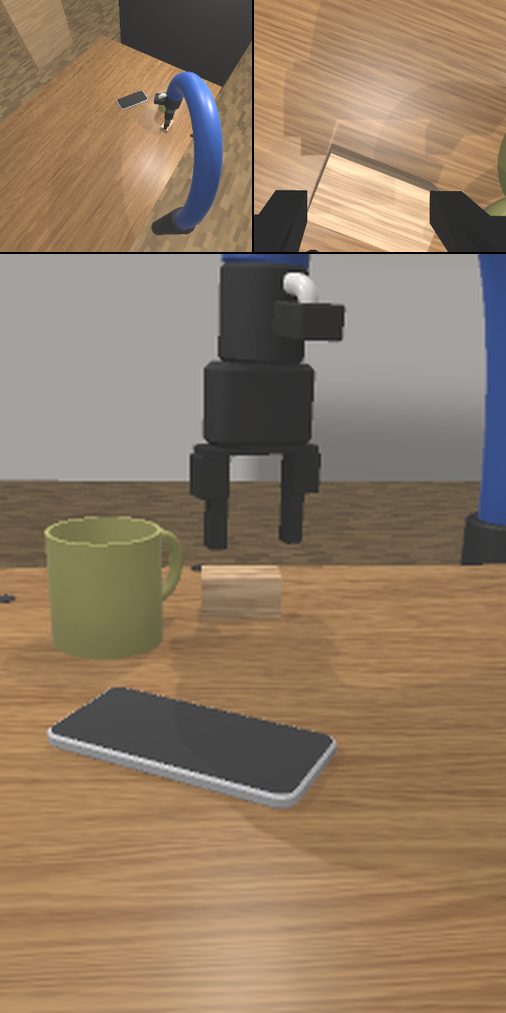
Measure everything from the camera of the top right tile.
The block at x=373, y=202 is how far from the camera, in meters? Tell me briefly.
0.18 metres or so.

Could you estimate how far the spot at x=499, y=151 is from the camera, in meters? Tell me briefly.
Looks like 0.22 metres.

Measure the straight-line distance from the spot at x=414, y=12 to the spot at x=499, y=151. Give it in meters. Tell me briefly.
Around 0.10 metres, point to point.

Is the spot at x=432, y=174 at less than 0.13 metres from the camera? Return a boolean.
false

